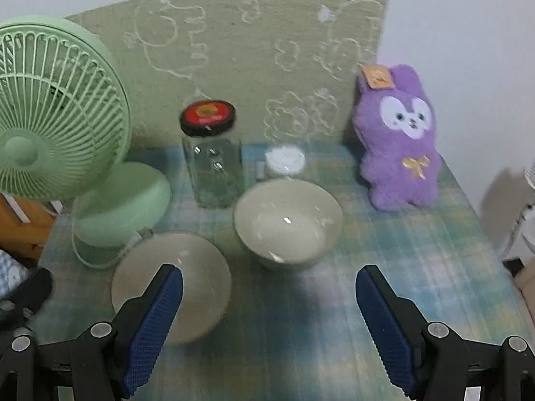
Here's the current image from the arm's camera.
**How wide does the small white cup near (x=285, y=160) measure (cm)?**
5.4 cm.

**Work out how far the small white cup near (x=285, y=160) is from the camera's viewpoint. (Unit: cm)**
39.2 cm.

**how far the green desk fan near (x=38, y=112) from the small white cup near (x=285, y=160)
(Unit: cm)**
29.7 cm.

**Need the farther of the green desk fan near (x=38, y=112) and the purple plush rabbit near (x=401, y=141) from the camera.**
The purple plush rabbit.

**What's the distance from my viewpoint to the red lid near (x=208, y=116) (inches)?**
13.6 in.

